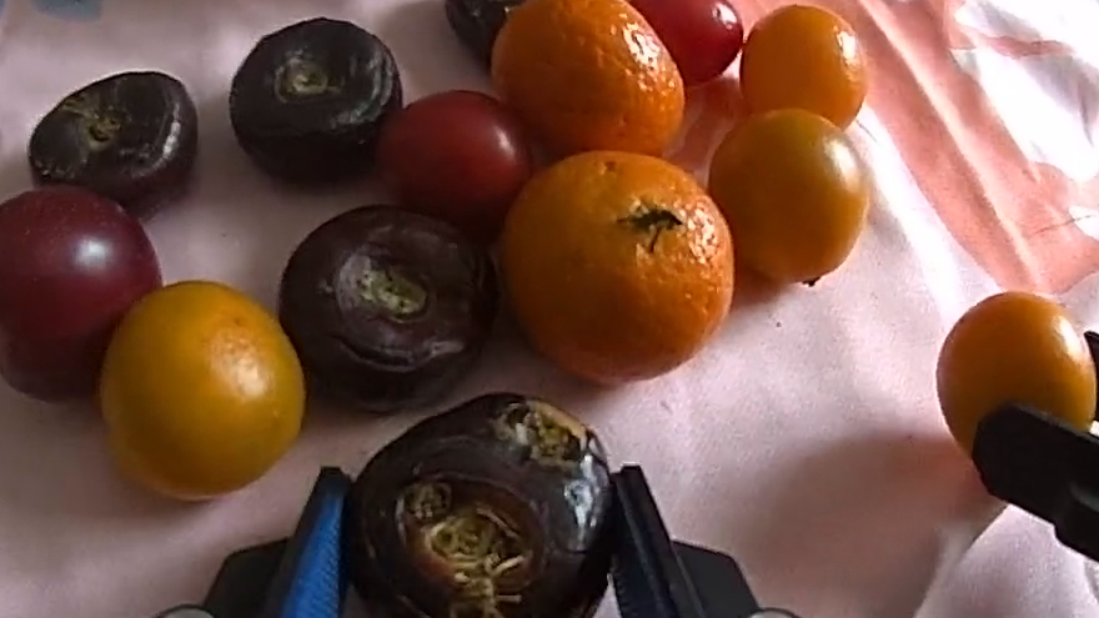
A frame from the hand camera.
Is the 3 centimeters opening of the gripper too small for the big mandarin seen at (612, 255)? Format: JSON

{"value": true}

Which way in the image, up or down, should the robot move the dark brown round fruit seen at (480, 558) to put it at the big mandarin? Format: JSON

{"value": "up"}

